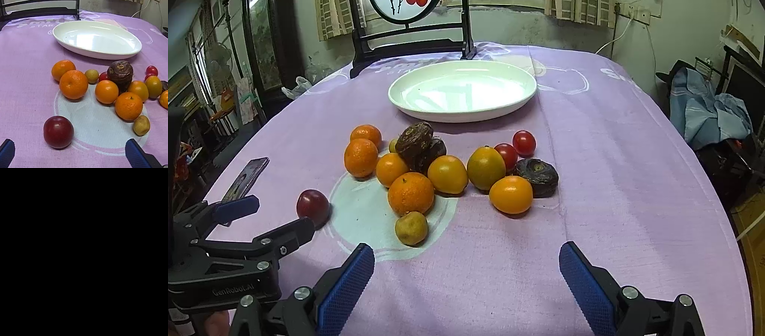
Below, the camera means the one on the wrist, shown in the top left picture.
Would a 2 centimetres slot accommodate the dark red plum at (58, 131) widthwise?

No.

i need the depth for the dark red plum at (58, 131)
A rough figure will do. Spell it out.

Fifteen centimetres.

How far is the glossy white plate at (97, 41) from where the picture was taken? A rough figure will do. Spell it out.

Thirty-six centimetres.

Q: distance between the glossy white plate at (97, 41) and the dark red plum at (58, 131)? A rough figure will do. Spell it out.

Thirty-one centimetres.

